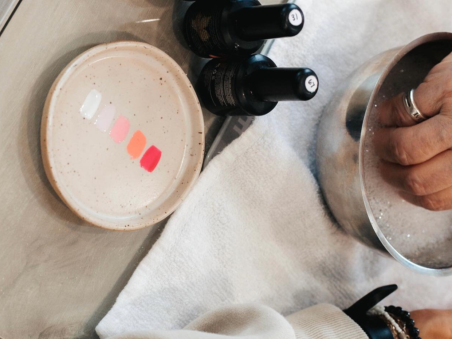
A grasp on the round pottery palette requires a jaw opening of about 10.8 centimeters.
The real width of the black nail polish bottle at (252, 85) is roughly 3.5 centimeters.
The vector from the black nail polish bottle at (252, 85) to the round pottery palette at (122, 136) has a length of 8.0 centimeters.
